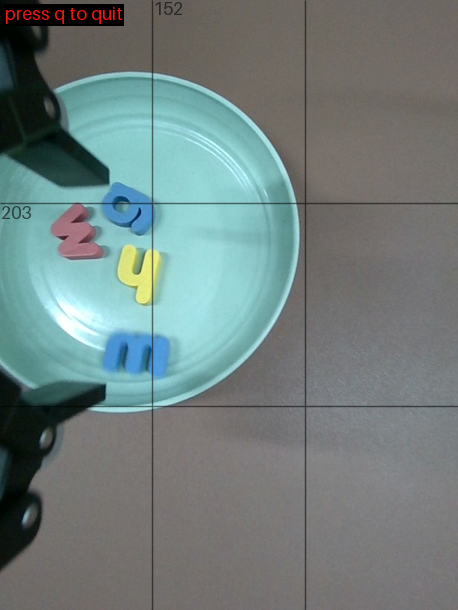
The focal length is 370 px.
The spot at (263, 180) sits 22.4 cm from the camera.
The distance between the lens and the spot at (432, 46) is 24.8 cm.
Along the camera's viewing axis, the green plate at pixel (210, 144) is 23.4 cm out.
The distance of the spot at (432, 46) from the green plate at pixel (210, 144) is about 16.6 cm.
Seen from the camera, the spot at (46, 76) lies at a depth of 25.1 cm.
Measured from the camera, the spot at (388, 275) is 23.2 cm away.
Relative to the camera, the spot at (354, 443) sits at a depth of 22.1 cm.
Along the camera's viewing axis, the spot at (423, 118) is 24.2 cm out.
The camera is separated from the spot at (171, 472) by 22.1 cm.
